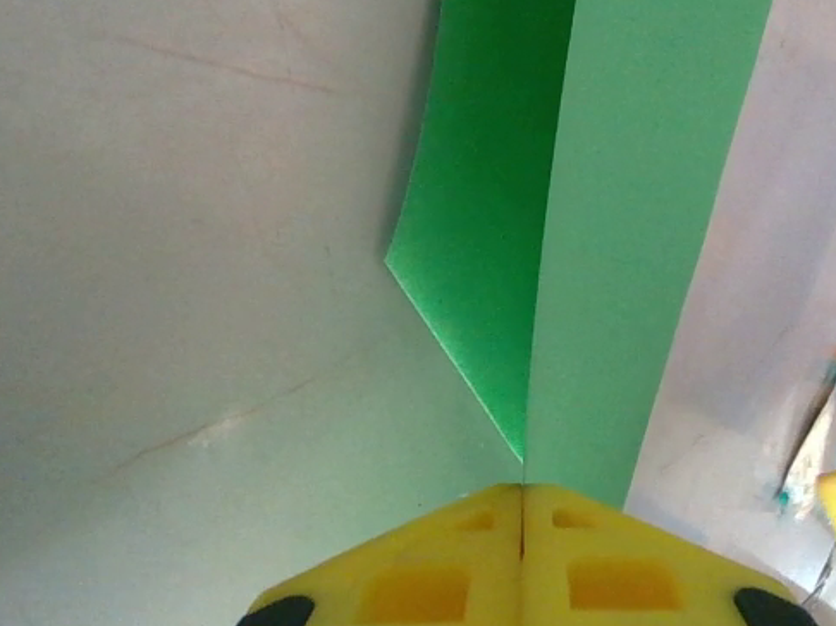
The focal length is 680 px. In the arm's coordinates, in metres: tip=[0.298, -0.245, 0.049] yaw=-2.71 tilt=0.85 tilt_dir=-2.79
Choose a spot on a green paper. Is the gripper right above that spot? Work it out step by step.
Green paper: pixel (467, 243)
Spot straight below the gripper: (378, 419)
Error right in the image ≈ 0.021 m
Error up in the image ≈ 0.026 m
Image right, in the arm's axes = (cos(yaw), sin(yaw)) = (cos(-2.71), sin(-2.71)) = (-0.908, -0.418)
Image up, in the arm's axes = (-sin(yaw), cos(yaw)) = (0.418, -0.908)
Move = error right × image right + error up × image up = 0.021 × (-0.908, -0.418) + 0.026 × (0.418, -0.908) = (-0.008, -0.032) m
Target = tip + move = (0.298, -0.245) + (-0.008, -0.032) = (0.290, -0.277) m
Length of the move = √((-0.008)² + (-0.032)²) = 0.033 m
Lined up (within 0.02 m)? 0.033 ≥ 0.02, so no
